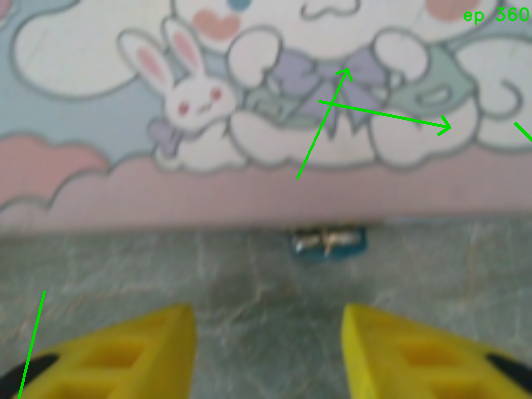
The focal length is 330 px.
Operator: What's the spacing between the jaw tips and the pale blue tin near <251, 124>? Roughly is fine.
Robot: Roughly 6 centimetres.
